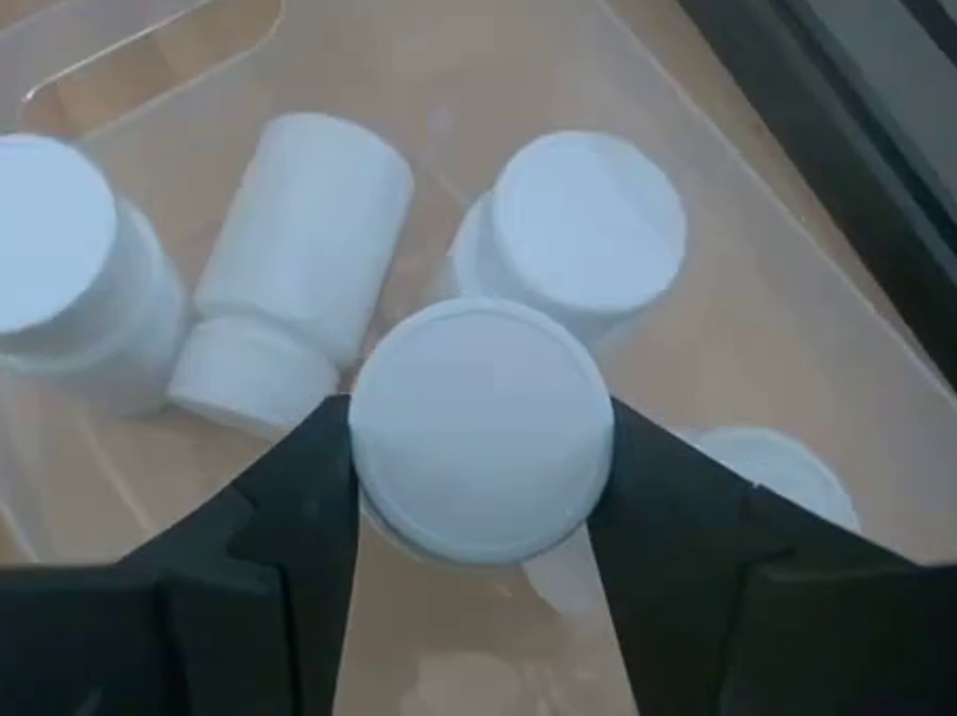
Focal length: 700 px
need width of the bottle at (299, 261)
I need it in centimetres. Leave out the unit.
3.7
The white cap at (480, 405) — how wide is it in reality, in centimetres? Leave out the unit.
3.4
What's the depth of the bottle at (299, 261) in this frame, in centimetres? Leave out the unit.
15.3
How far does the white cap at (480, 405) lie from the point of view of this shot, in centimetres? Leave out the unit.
9.1
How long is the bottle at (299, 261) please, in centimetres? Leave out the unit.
7.4
